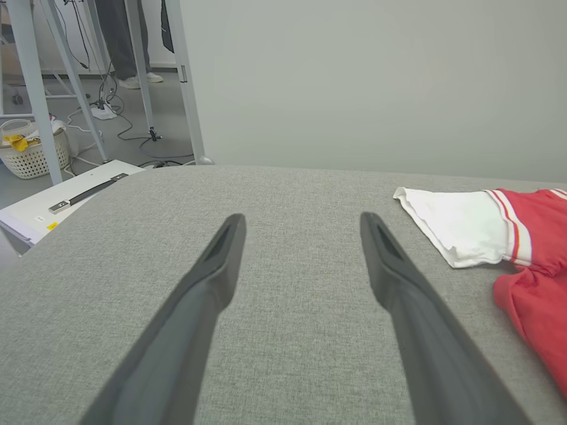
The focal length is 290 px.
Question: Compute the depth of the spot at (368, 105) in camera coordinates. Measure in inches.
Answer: approx. 21.2 in

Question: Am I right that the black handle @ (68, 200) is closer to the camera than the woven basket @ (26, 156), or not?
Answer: yes

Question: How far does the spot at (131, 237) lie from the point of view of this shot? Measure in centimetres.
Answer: approx. 28.7 cm

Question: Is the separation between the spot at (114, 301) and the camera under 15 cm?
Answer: no

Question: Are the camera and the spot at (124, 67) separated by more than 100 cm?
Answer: yes

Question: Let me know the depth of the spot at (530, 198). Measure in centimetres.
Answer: approx. 31.6 cm

